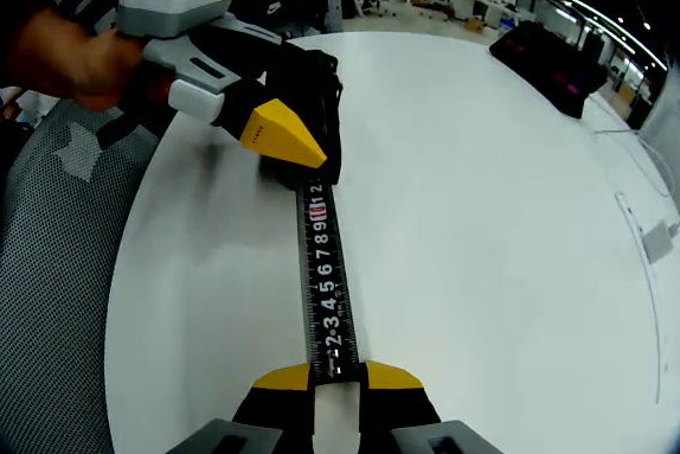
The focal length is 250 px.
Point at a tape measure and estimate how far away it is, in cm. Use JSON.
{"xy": [333, 355], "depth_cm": 10.8}
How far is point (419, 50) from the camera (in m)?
0.309
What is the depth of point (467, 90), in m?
0.239
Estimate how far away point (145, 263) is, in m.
0.165
